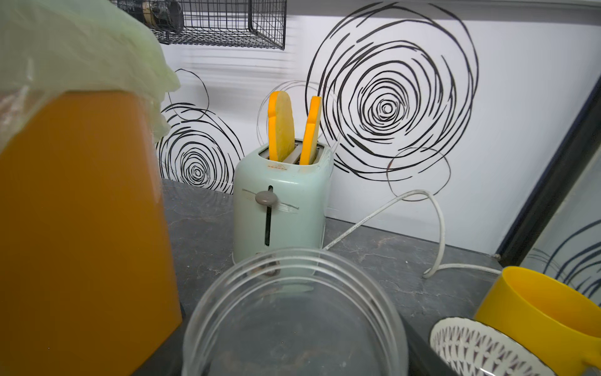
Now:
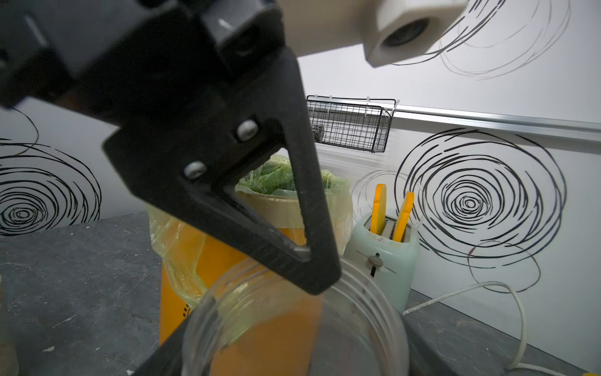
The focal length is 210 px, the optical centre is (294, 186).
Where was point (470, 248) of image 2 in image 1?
[389, 161]
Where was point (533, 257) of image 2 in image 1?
[445, 157]
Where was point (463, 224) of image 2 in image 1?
[381, 135]
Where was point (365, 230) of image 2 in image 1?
[257, 159]
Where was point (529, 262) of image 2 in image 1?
[441, 164]
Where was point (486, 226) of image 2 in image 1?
[404, 132]
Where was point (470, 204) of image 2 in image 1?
[388, 109]
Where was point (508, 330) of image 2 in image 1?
[423, 235]
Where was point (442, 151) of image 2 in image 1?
[355, 43]
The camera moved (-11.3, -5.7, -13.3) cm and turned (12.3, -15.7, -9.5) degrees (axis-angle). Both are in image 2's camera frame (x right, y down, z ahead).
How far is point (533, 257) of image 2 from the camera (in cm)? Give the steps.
In image 1: (445, 157)
Lens distortion: small
With the camera's turn undone = (445, 157) rotated by (-12.3, 15.7, 9.5) degrees = (558, 240)
Shift in x = 558 - 533 = 25 px
Pixels from centre = 558 - 294 = 264 px
Depth = (focal length * move right - pixels from centre * move ahead) / shift = (210 * (-11.3) - 264 * (-13.3)) / 25 = (-2373 - (-3511.2)) / 25 = 1138.2 / 25 = 45.5 cm
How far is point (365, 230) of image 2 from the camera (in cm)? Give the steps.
In image 1: (257, 159)
Lens distortion: small
With the camera's turn undone = (257, 159) rotated by (-12.3, 15.7, 9.5) degrees = (316, 204)
Shift in x = 316 - 365 = -49 px
Pixels from centre = 316 - 294 = 22 px
Depth = (focal length * move right - pixels from centre * move ahead) / shift = (210 * (-11.3) - 22 * (-13.3)) / (-49) = (-2373 - (-292.6)) / (-49) = -2080.4 / (-49) = 42.5 cm
